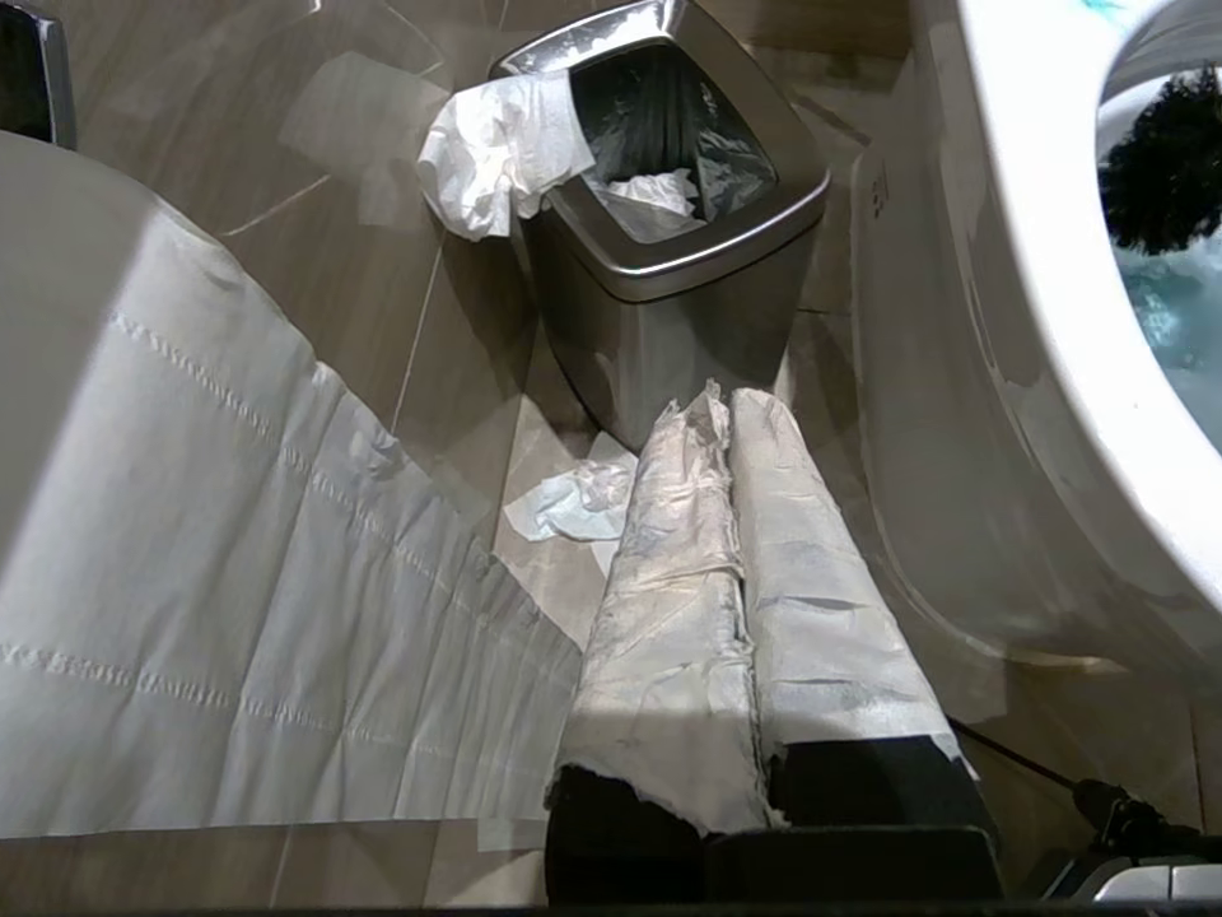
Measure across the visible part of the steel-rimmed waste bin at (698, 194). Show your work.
True span ≈ 22.3 cm
Opposite edges: (527, 271), (815, 143)
Apparent span = √((815 − 527)² + (271 − 143)²) = 315 px
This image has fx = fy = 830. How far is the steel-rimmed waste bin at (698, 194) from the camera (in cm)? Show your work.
Distance = focal length × true span ÷ apparent span = 830 × 22.3 ÷ 315 = 58.8 cm
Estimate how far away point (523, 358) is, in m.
0.84
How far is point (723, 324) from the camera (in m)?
0.60
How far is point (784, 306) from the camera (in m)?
0.62
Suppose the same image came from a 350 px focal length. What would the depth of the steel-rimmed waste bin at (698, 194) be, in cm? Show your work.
Distance = focal length × true span ÷ apparent span = 350 × 22.3 ÷ 315 = 24.8 cm
